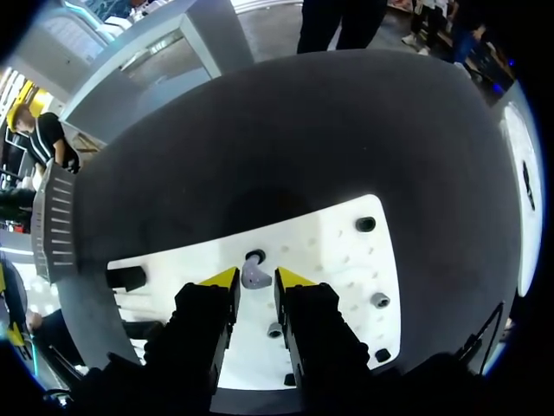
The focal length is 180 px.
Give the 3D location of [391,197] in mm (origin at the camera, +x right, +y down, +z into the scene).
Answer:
(98, -5, 119)

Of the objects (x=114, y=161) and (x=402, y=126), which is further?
(x=114, y=161)

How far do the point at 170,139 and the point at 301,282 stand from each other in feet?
0.60

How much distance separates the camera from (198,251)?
137 mm

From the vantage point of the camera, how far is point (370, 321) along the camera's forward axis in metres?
0.10

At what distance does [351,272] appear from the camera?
4.38 inches

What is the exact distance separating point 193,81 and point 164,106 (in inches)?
24.00

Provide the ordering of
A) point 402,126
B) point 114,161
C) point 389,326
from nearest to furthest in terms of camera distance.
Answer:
1. point 389,326
2. point 402,126
3. point 114,161

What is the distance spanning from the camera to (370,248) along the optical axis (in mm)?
111

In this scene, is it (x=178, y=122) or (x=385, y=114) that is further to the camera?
(x=178, y=122)

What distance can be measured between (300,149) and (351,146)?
0.04 metres

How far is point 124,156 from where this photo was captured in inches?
7.39

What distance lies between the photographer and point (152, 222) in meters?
0.16

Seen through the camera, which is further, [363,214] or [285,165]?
[285,165]

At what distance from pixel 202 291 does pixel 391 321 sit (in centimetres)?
13.9

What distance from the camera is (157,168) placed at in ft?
0.55

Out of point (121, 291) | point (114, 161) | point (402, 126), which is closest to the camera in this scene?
point (402, 126)

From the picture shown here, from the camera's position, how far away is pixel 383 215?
11.4 cm

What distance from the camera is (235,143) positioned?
0.15 metres

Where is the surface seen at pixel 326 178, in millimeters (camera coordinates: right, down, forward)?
(46, -19, 132)

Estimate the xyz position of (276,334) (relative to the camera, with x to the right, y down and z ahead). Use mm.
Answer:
(8, 99, 111)

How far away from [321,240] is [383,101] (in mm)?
147

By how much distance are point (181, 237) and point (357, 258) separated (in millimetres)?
143
